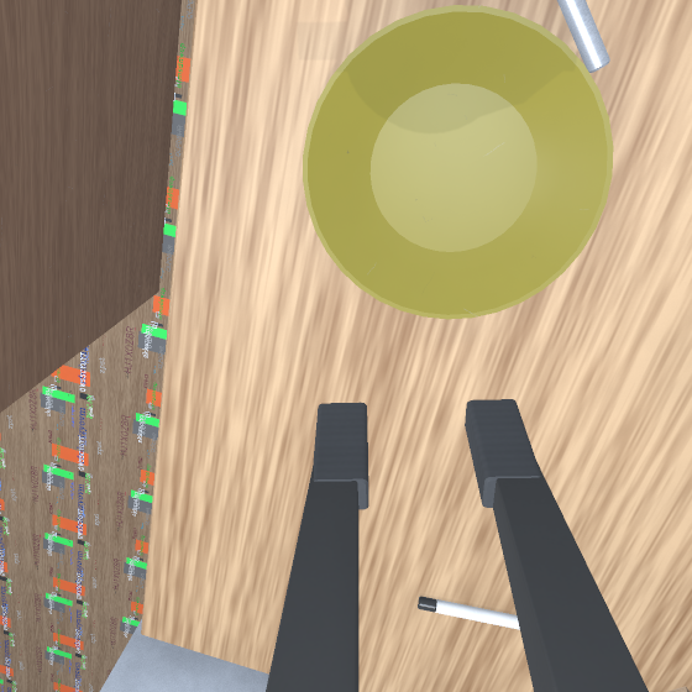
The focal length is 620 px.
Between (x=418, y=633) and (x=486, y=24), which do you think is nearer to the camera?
(x=486, y=24)

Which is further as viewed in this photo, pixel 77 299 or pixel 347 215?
pixel 77 299

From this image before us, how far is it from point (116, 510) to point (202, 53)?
4.831ft

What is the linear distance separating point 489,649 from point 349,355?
0.978 ft

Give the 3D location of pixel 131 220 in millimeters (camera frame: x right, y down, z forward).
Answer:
(-383, -224, 1108)

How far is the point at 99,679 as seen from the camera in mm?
1932

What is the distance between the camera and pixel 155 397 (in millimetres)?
1439

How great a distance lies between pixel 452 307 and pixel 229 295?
0.157 m

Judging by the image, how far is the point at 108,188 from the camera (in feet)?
3.275

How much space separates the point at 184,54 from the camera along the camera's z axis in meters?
1.110

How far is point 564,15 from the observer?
12.81 inches

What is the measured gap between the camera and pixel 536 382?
1.388 feet

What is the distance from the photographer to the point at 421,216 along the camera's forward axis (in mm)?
386

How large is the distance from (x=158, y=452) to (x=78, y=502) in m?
1.285

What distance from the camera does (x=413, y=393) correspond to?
443 mm

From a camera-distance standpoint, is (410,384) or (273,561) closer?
(410,384)

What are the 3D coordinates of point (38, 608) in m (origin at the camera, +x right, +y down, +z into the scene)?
(-0.910, 0.778, 1.839)
